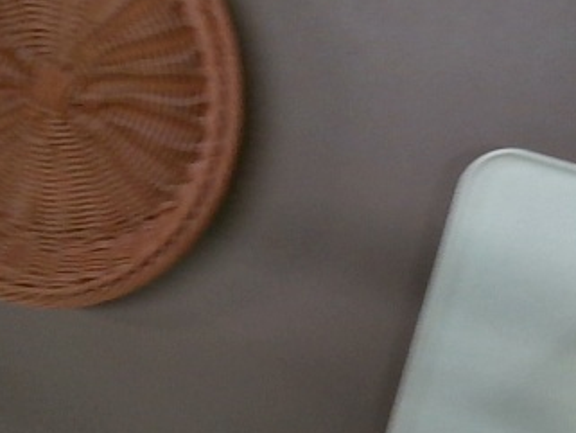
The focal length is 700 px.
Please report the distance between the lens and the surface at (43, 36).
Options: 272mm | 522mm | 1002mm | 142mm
522mm
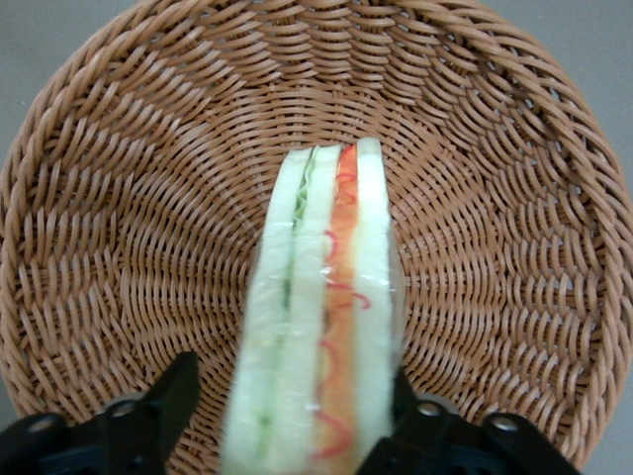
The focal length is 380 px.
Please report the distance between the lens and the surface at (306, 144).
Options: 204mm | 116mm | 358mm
204mm
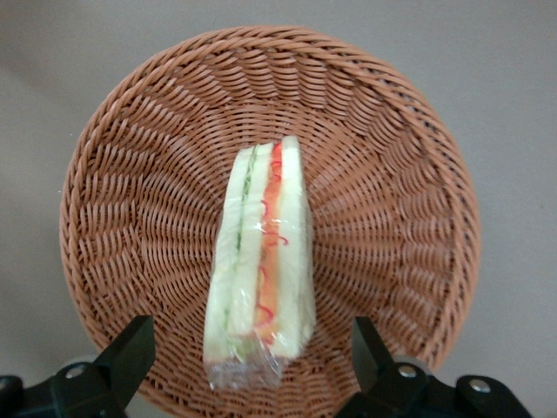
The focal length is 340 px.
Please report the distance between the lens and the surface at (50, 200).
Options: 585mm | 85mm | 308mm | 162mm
308mm
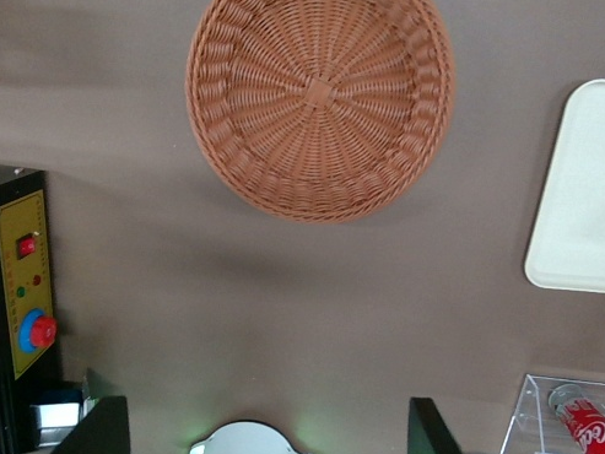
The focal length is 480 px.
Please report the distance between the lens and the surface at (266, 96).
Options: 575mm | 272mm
575mm
